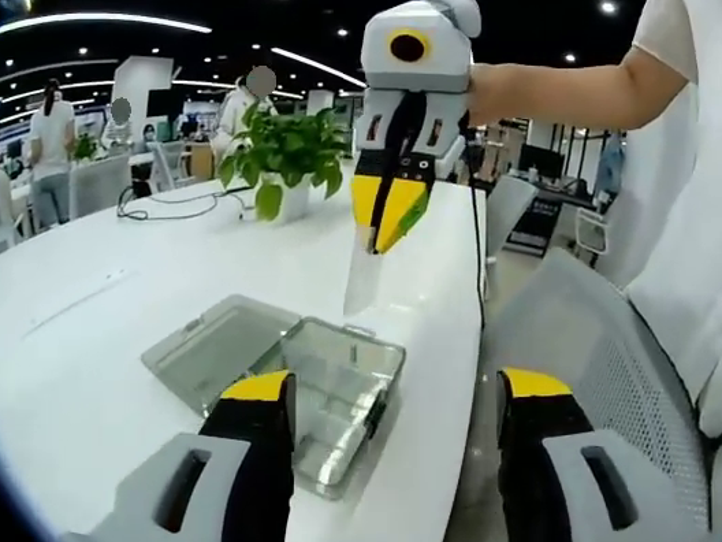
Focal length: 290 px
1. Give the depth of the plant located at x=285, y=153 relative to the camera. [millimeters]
The plant located at x=285, y=153 sits about 628 mm away.
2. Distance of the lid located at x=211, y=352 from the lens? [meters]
Somewhere near 0.270 m.
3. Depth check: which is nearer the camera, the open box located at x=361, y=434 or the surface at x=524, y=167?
The closer one is the open box located at x=361, y=434.
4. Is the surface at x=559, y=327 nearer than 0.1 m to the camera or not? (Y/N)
N
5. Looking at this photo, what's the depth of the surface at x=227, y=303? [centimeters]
The camera is 34.3 cm from the surface at x=227, y=303.
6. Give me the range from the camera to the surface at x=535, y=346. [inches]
Depth: 10.2 in.
